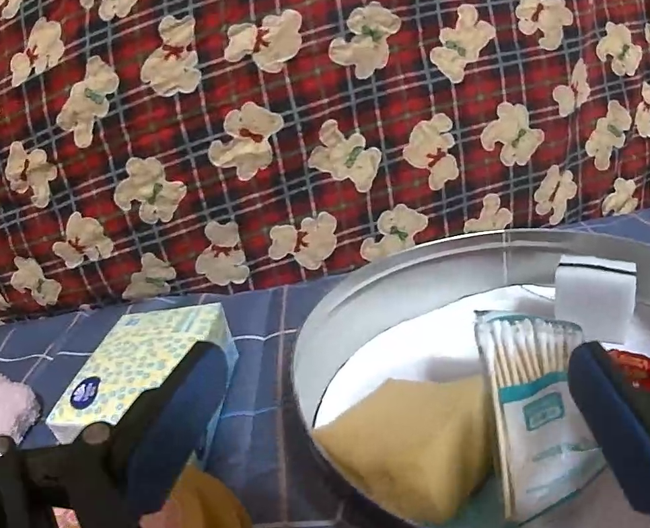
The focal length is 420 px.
d_depth(point (63,246), the tissue box at pixel (138,366)): 16.1 cm
less depth (the round metal tin at pixel (542,239) vs the white foam block at pixel (597,298)): the white foam block
point (342,215) camera depth: 42.9 cm
proximity winner the yellow sponge at pixel (408,448) vs point (138,282): the yellow sponge at pixel (408,448)
camera-to-point (300,520) distance: 17.9 cm
